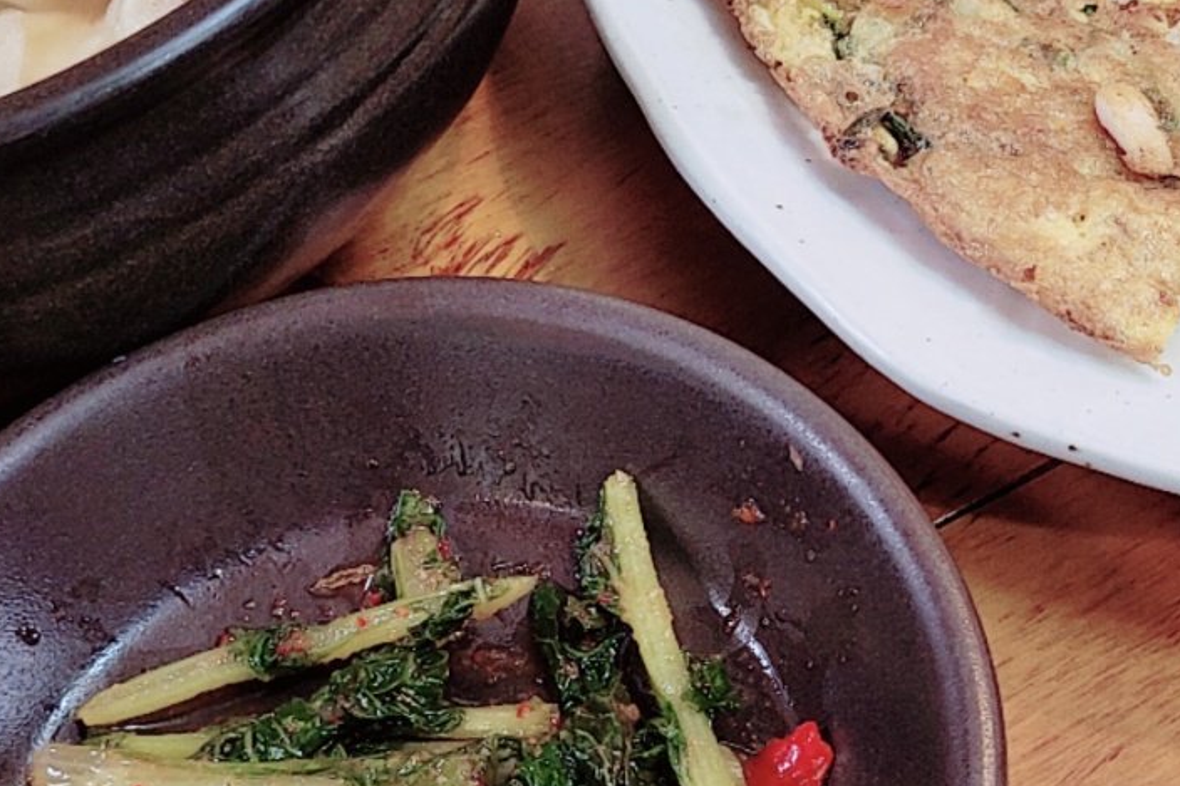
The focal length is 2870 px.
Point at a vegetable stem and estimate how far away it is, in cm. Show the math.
Location: (289, 651)
Endpoints: (79, 711), (533, 582)
Apparent size = sqrt((533 - 79)^2 + (711 - 582)^2) = 472 px
Actual size ≈ 6.0 cm
Depth = focal length * actual size / apparent size = 2870 * 6.0 / 472 = 36.5 cm
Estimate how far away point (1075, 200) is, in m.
0.41
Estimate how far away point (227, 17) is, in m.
0.35
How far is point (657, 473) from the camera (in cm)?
38.0
